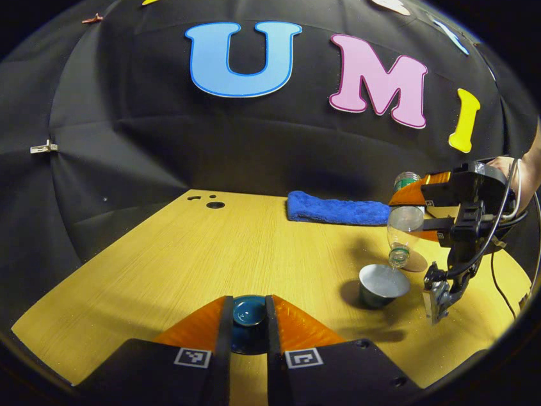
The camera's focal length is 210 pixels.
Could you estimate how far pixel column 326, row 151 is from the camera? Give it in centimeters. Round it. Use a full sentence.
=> The distance from the camera to pixel column 326, row 151 comes out to 62 centimetres.
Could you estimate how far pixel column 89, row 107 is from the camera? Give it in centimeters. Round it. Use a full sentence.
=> The camera is separated from pixel column 89, row 107 by 38 centimetres.
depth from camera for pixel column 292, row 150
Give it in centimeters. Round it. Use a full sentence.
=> The distance from the camera to pixel column 292, row 150 is 62 centimetres.
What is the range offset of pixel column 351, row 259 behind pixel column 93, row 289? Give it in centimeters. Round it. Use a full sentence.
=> The depth gap between pixel column 93, row 289 and the farther pixel column 351, row 259 is 19 centimetres.
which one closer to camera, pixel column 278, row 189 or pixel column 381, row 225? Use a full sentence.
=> Between pixel column 278, row 189 and pixel column 381, row 225, the one closer to the camera is pixel column 381, row 225.
